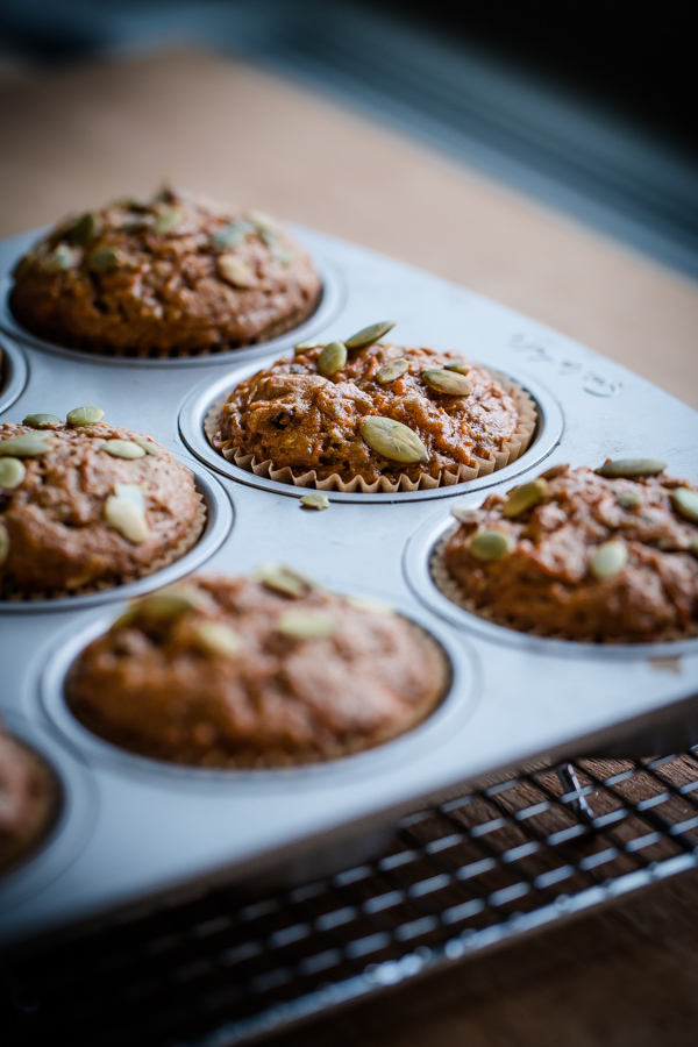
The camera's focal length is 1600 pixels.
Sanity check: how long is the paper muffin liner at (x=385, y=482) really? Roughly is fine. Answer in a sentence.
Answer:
The overall length of the paper muffin liner at (x=385, y=482) works out to 68 mm.
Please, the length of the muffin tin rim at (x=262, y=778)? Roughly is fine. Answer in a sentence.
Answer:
The estimated length of the muffin tin rim at (x=262, y=778) is 72 mm.
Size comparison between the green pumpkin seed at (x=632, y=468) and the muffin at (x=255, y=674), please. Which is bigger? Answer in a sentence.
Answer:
Of the green pumpkin seed at (x=632, y=468) and the muffin at (x=255, y=674), the object with the longer maximum extent is the muffin.
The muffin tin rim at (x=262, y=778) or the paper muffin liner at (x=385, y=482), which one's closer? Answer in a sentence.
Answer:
The nearer to the camera, of the paper muffin liner at (x=385, y=482) and the muffin tin rim at (x=262, y=778), is the muffin tin rim.
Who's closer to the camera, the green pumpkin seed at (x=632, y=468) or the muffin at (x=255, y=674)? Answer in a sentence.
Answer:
Of the muffin at (x=255, y=674) and the green pumpkin seed at (x=632, y=468), the one nearer the lens is the muffin.
